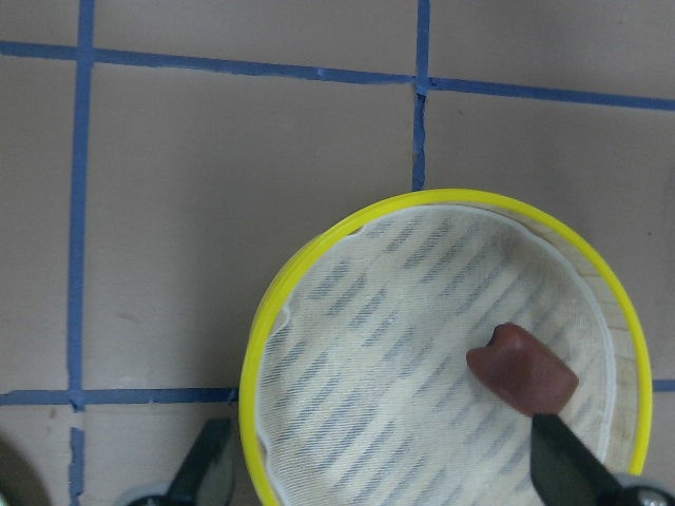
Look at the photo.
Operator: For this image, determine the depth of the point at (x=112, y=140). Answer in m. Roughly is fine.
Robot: roughly 0.36 m
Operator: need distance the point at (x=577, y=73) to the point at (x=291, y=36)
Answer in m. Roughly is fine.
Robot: roughly 0.24 m
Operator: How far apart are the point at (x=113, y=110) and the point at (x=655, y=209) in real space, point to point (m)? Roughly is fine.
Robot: roughly 0.45 m
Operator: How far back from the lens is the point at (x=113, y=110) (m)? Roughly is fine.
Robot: roughly 0.36 m
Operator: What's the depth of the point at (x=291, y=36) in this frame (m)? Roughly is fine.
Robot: roughly 0.38 m
